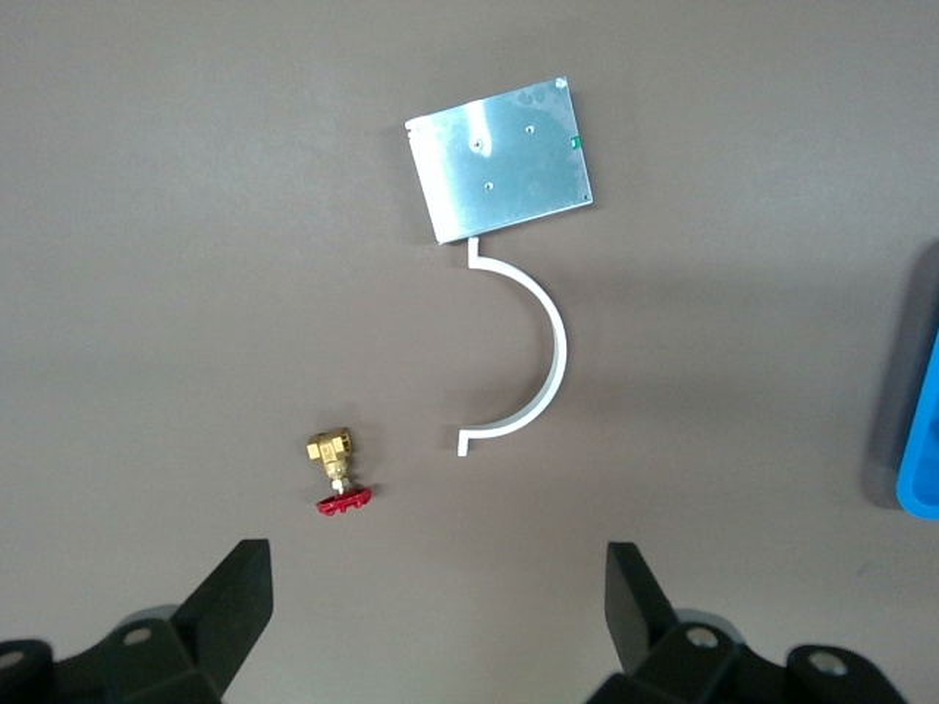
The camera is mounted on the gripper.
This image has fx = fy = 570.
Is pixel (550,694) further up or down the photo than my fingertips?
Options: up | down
down

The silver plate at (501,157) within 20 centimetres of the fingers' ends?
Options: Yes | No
No

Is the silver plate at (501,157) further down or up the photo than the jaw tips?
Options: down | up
up

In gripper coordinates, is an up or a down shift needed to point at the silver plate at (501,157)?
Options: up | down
up

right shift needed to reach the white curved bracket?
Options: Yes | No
Yes

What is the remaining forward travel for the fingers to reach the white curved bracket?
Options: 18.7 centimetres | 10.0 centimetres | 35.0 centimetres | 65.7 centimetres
35.0 centimetres

